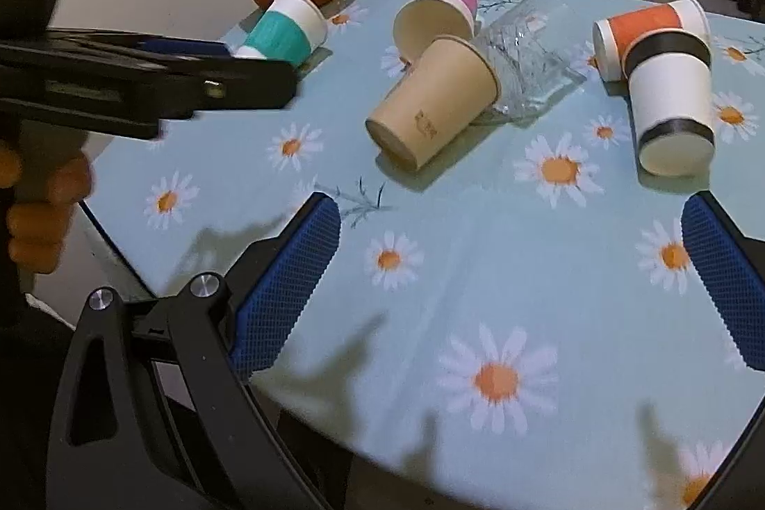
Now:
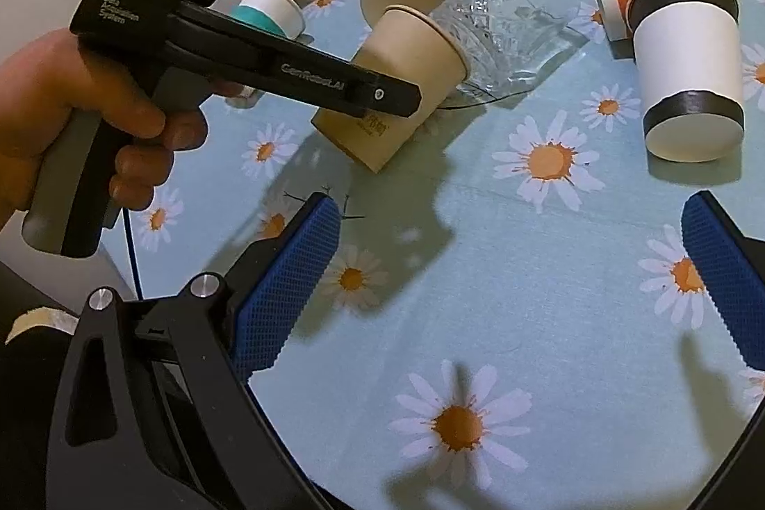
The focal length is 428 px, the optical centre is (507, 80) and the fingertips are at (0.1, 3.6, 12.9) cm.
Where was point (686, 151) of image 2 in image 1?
[670, 165]
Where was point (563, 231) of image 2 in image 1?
[574, 223]
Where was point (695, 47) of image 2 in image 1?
[681, 87]
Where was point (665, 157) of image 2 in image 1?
[652, 170]
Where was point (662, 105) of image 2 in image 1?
[655, 128]
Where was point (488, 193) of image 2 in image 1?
[510, 192]
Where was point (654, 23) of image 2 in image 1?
[648, 68]
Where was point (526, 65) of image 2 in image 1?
[537, 95]
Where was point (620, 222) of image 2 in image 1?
[618, 218]
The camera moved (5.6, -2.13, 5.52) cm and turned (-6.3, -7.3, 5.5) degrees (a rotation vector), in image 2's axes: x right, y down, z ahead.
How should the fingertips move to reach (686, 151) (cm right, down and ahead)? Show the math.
Same point in image 1: (670, 165)
Lens distortion: small
With the camera's turn undone = (670, 165) rotated by (6.3, 7.3, -5.5) degrees = (739, 101)
Parallax in x = 739 - 686 = 53 px
Pixels from centre = 739 - 507 = 232 px
Depth = (focal length · move right - pixels from centre · move ahead) / parallax = (428 · 5.6 - 232 · 5.52) / 53 = (2396.8 - 1280.64) / 53 = 1116.16 / 53 = 21.1 cm
Right of the camera ≈ 9.5 cm
Down from the camera ≈ 3.7 cm
Offset = (right, down, depth) - fingertips = (9.5, 3.7, 21.1) - (0.1, 3.6, 12.9) = (9.4, 0.1, 8.2) cm
Between the fingers? no
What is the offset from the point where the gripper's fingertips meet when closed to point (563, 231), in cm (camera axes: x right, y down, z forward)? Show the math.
Same point in image 1: (574, 223)
Lens distortion: small
With the camera's turn undone = (574, 223) rotated by (6.3, 7.3, -5.5) degrees = (640, 166)
Parallax in x = 640 - 563 = 77 px
Pixels from centre = 640 - 507 = 133 px
Depth = (focal length · move right - pixels from centre · move ahead) / parallax = (428 · 5.6 - 133 · 5.52) / 77 = (2396.8 - 734.16) / 77 = 1662.64 / 77 = 21.6 cm
Right of the camera ≈ 3.0 cm
Down from the camera ≈ 8.0 cm
Offset = (right, down, depth) - fingertips = (3.0, 8.0, 21.6) - (0.1, 3.6, 12.9) = (2.9, 4.4, 8.7) cm
Between the fingers? no
